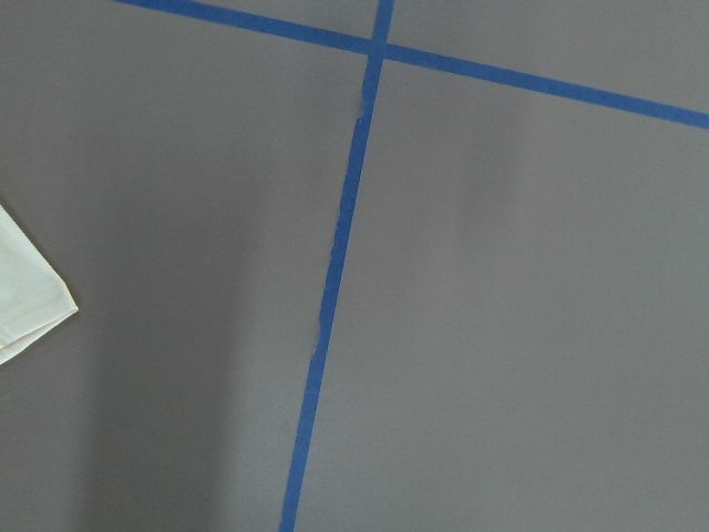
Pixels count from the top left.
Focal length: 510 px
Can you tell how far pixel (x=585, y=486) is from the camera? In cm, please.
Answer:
roughly 35.7cm
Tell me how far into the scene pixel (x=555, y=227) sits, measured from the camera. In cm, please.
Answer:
roughly 34.5cm
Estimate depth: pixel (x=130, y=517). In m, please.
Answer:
roughly 0.334m
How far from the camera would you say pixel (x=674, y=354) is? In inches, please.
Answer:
roughly 14.0in
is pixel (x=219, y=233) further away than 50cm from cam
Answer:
no
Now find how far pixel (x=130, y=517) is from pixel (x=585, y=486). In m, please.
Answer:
roughly 0.309m
